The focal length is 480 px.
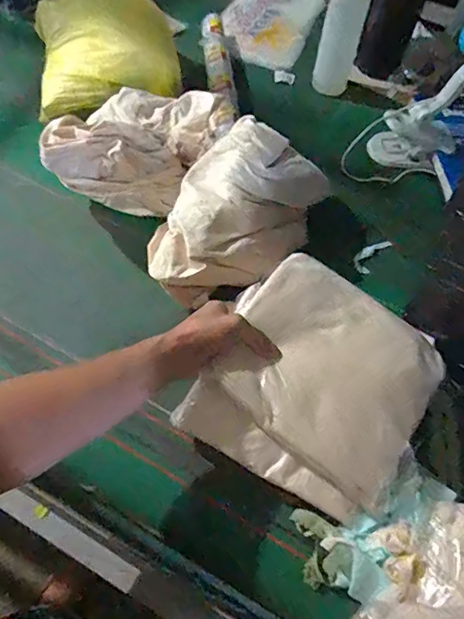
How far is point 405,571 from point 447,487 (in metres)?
0.120

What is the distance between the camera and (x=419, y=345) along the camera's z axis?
55.6 cm

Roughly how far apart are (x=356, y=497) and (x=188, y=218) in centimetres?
38.4

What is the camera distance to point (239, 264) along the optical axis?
635mm

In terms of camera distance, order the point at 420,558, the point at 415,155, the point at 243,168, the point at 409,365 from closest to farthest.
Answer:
the point at 420,558 < the point at 409,365 < the point at 243,168 < the point at 415,155

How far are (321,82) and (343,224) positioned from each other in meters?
0.361

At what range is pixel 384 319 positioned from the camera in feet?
1.858

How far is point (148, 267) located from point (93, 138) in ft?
0.578

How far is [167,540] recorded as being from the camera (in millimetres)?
549

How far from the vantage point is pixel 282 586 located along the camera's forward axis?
1.691ft

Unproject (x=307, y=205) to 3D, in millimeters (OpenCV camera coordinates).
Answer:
(111, -153, 710)

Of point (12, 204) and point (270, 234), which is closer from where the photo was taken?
point (270, 234)

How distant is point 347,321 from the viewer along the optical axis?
566mm

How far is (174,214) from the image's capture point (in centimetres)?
63.1

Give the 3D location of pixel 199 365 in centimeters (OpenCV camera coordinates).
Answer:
(-3.4, 6.0, 51.6)

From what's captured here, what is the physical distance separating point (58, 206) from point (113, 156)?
0.182 m

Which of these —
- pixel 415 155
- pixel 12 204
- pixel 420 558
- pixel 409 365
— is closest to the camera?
pixel 420 558

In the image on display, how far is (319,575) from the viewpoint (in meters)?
0.502

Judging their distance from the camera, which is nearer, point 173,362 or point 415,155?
point 173,362

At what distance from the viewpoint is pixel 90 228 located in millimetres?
751

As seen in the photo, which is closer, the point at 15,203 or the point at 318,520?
the point at 318,520

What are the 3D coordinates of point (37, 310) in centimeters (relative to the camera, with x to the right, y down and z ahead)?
(-28.0, 0.2, 69.3)

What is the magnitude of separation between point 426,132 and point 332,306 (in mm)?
457
